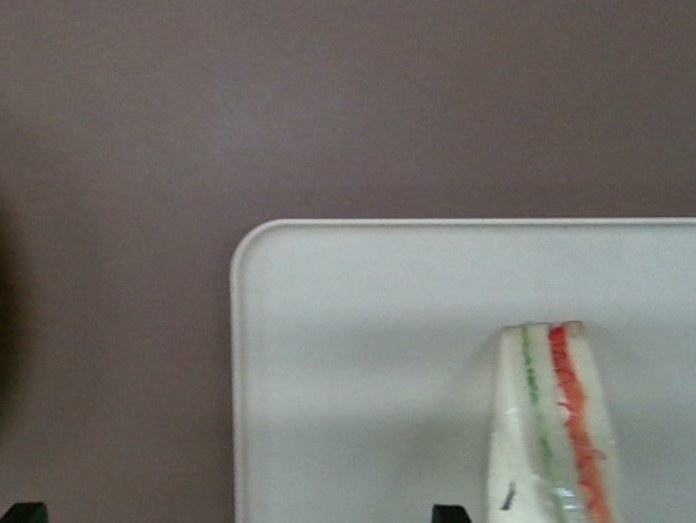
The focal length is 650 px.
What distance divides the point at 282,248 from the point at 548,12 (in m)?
0.203

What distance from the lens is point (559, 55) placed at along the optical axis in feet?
1.276

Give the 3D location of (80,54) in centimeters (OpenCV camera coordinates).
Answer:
(-16.5, -12.7, 39.4)

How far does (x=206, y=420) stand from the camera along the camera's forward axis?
1.348 ft

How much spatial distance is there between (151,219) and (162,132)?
0.177 feet

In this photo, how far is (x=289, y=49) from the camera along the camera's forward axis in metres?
0.392

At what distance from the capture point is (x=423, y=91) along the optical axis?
0.392m

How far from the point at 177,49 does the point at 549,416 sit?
11.92 inches

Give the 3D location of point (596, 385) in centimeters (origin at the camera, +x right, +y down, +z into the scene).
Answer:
(13.8, 7.0, 37.0)

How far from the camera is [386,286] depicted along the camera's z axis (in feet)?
1.317

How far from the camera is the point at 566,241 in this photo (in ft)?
1.303

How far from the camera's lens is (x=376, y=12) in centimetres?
38.9

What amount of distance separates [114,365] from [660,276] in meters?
0.341

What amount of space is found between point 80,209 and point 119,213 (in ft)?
0.083

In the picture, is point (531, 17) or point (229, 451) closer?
point (531, 17)

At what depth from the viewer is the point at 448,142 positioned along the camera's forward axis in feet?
1.293

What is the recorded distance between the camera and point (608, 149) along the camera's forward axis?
1.288 feet

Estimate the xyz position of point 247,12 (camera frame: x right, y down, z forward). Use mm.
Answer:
(-60, -147, 390)

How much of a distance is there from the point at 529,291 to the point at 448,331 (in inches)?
2.13
